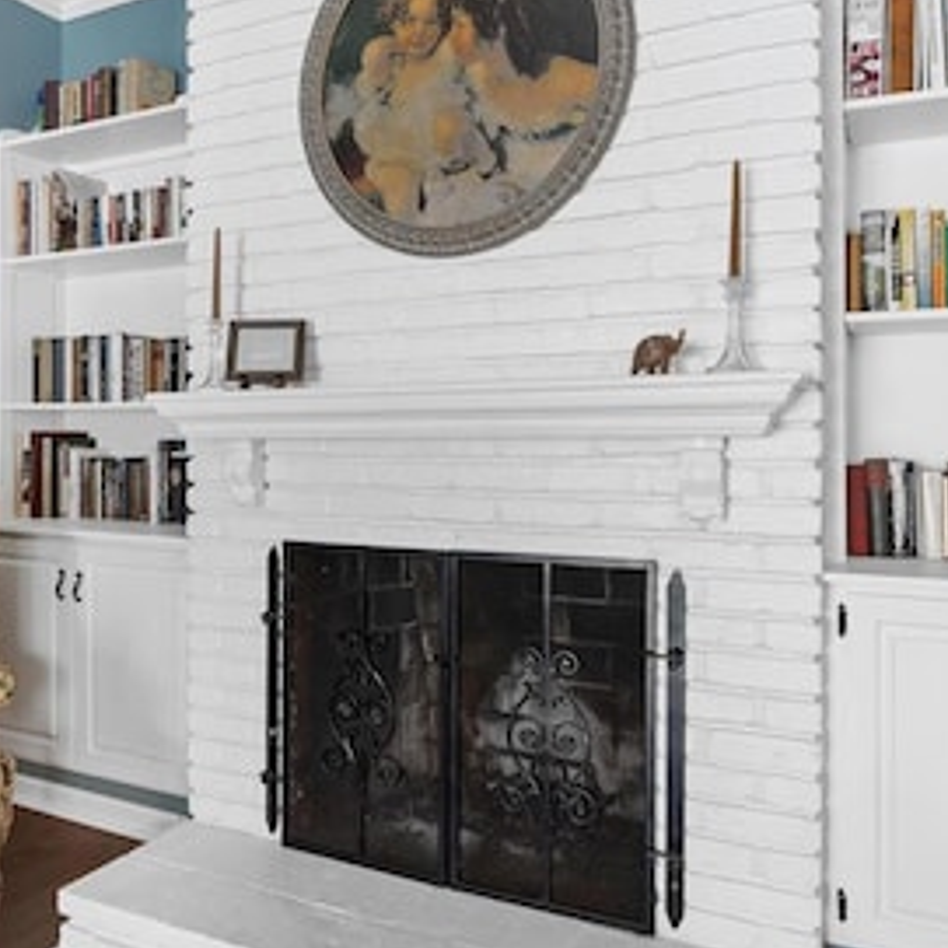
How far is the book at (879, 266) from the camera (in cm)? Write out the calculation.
Edges: (876, 210), (876, 311)
Real size: about 22.9 cm
Size in pixels = 311 - 210 = 101 px
Focal length: about 970 px
Depth = focal length * real size / size in pixels = 970 * 22.9 / 101 = 219.9 cm
